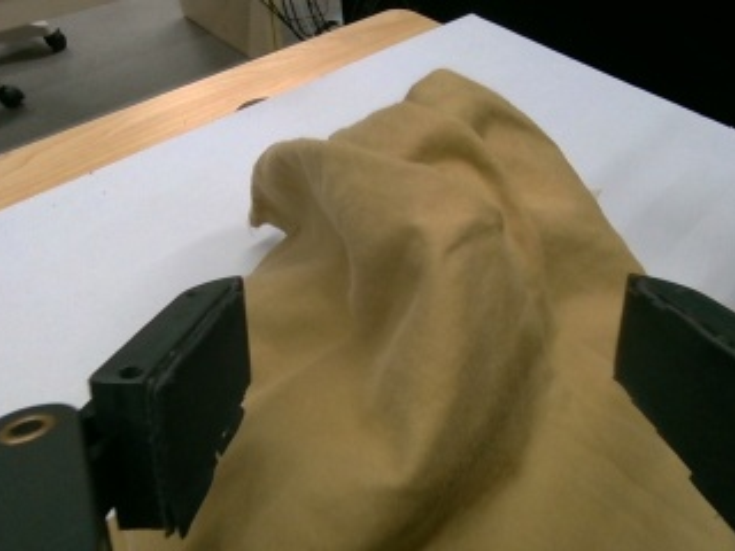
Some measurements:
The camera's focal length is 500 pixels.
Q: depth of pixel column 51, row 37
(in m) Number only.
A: 1.674
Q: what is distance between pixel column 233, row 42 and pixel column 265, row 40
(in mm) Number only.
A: 210
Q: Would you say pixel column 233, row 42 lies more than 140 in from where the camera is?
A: No.
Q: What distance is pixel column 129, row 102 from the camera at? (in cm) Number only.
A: 150.9
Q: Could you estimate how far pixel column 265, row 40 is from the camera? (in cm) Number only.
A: 159.8
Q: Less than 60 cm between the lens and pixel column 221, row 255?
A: Yes.
